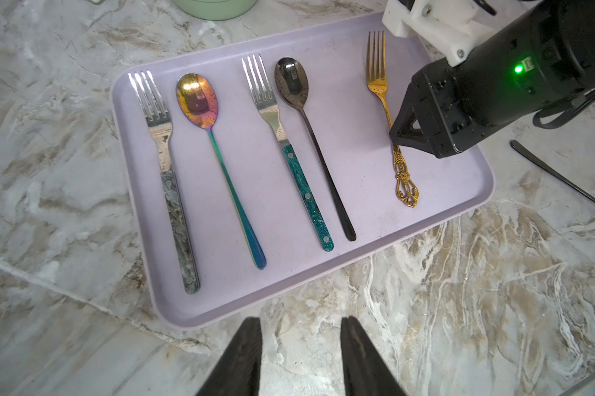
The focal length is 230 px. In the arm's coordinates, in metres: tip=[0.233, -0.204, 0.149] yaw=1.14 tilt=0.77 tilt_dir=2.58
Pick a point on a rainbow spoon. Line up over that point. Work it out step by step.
Rainbow spoon: at (196, 97)
Where the gripper would land: (287, 293)
Offset right in the picture ≈ -0.100 m
Offset up in the picture ≈ 0.183 m
Picture right, in the arm's axes = (cos(yaw), sin(yaw)) = (cos(1.14), sin(1.14)) = (0.418, 0.909)
Picture up, in the arm's axes = (-sin(yaw), cos(yaw)) = (-0.909, 0.418)
Move = offset right · picture right + offset up · picture up = -0.100 · (0.418, 0.909) + 0.183 · (-0.909, 0.418) = (-0.208, -0.014) m
Goal = tip + move = (0.233, -0.204) + (-0.208, -0.014) = (0.025, -0.218) m
Distance to move = √((-0.208)² + (-0.014)²) = 0.208 m
Already lined up (within 0.02 m)? 0.208 ≥ 0.02, so no
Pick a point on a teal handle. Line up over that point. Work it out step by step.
Teal handle: at (291, 156)
Where the gripper would land: (287, 293)
Offset right in the picture ≈ 0.001 m
Offset up in the picture ≈ 0.129 m
Picture right, in the arm's axes = (cos(yaw), sin(yaw)) = (cos(1.14), sin(1.14)) = (0.418, 0.909)
Picture up, in the arm's axes = (-sin(yaw), cos(yaw)) = (-0.909, 0.418)
Move = offset right · picture right + offset up · picture up = 0.001 · (0.418, 0.909) + 0.129 · (-0.909, 0.418) = (-0.117, 0.055) m
Goal = tip + move = (0.233, -0.204) + (-0.117, 0.055) = (0.116, -0.149) m
Distance to move = √((-0.117)² + 0.055²) = 0.129 m
Already lined up (within 0.02 m)? 0.129 ≥ 0.02, so no
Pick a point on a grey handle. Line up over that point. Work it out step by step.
Grey handle: at (174, 203)
Where the gripper would land: (287, 293)
Offset right in the picture ≈ -0.112 m
Offset up in the picture ≈ 0.077 m
Picture right, in the arm's axes = (cos(yaw), sin(yaw)) = (cos(1.14), sin(1.14)) = (0.418, 0.909)
Picture up, in the arm's axes = (-sin(yaw), cos(yaw)) = (-0.909, 0.418)
Move = offset right · picture right + offset up · picture up = -0.112 · (0.418, 0.909) + 0.077 · (-0.909, 0.418) = (-0.117, -0.070) m
Goal = tip + move = (0.233, -0.204) + (-0.117, -0.070) = (0.116, -0.274) m
Distance to move = √((-0.117)² + (-0.070)²) = 0.136 m
Already lined up (within 0.02 m)? 0.136 ≥ 0.02, so no
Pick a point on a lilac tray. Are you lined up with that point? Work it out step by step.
Lilac tray: at (453, 182)
Where the gripper would land: (287, 293)
Offset right in the picture ≈ 0.195 m
Offset up in the picture ≈ 0.113 m
Picture right, in the arm's axes = (cos(yaw), sin(yaw)) = (cos(1.14), sin(1.14)) = (0.418, 0.909)
Picture up, in the arm's axes = (-sin(yaw), cos(yaw)) = (-0.909, 0.418)
Move = offset right · picture right + offset up · picture up = 0.195 · (0.418, 0.909) + 0.113 · (-0.909, 0.418) = (-0.021, 0.224) m
Goal = tip + move = (0.233, -0.204) + (-0.021, 0.224) = (0.212, 0.020) m
Distance to move = √((-0.021)² + 0.224²) = 0.225 m
Lined up (within 0.02 m)? 0.225 ≥ 0.02, so no
